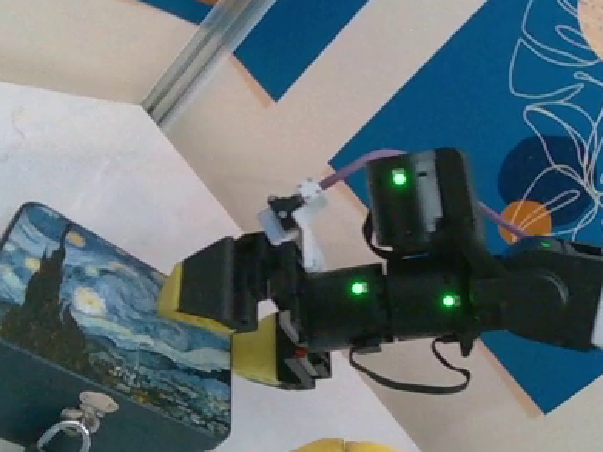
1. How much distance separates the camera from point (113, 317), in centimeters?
39.4 cm.
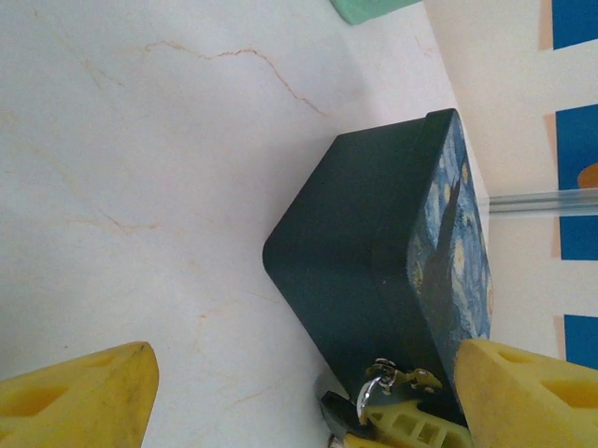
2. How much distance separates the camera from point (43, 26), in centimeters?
10.7 cm.
